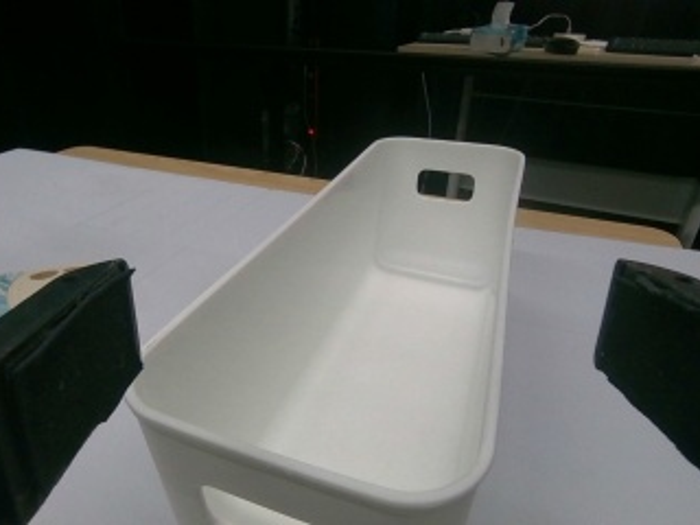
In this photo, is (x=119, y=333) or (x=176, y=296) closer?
(x=119, y=333)

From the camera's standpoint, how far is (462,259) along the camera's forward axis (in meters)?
0.357

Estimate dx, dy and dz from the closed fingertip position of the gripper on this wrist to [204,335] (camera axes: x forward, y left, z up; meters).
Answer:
(0.052, 0.054, -0.019)

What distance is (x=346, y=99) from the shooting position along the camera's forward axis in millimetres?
2029

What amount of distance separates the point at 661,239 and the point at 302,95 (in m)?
1.862

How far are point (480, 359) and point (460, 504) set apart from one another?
0.179 metres

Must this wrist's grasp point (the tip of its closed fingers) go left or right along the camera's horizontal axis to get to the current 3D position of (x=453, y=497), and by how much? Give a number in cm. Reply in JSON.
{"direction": "right", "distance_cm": 1.8}

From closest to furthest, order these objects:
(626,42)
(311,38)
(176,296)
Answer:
(176,296)
(626,42)
(311,38)

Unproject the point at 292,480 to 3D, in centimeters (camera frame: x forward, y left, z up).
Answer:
(10.7, 1.3, -5.0)

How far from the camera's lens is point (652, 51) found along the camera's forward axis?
1210 millimetres

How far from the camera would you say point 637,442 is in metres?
0.238

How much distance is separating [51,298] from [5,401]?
2.0cm

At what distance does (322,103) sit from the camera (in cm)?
210.1

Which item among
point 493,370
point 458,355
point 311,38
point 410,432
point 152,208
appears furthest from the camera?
point 311,38

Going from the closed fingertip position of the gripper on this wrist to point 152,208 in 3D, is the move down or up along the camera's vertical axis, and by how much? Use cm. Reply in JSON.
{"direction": "up", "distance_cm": 6.0}

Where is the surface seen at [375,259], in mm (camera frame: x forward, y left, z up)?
(367, -19, 3)

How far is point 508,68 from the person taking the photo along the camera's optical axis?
1.055 meters

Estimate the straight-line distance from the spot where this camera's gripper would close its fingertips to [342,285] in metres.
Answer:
0.192

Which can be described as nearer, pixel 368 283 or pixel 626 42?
pixel 368 283

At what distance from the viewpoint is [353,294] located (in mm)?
327

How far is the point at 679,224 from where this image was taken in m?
1.606

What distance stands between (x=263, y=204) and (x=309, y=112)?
1.775 meters

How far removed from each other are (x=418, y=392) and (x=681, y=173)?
175.0 centimetres

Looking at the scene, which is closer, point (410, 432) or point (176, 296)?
point (410, 432)

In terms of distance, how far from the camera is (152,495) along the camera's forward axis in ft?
0.654

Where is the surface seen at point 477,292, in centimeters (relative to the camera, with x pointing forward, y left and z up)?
(34.9, -9.2, -2.1)

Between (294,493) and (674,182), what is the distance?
1.828 meters
